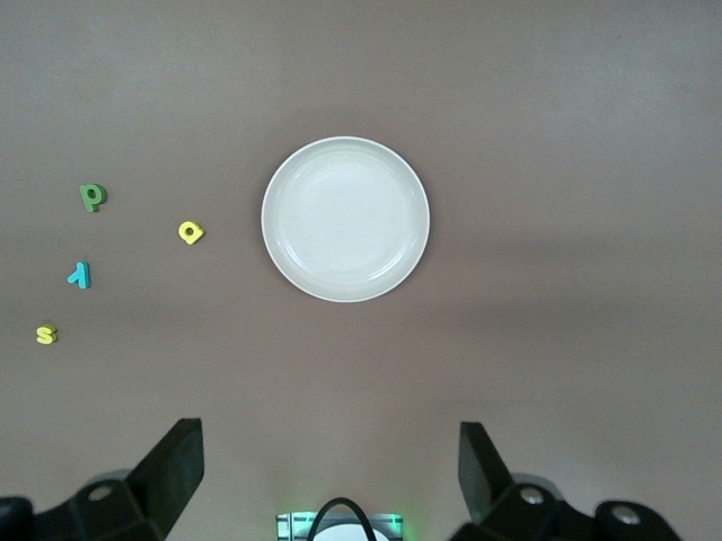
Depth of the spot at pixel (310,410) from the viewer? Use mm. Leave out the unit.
618
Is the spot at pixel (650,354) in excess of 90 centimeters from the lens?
Nope
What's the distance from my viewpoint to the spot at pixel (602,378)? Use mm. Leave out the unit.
604
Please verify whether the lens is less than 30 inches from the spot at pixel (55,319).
Yep
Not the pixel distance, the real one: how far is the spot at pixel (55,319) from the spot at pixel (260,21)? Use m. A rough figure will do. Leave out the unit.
0.46
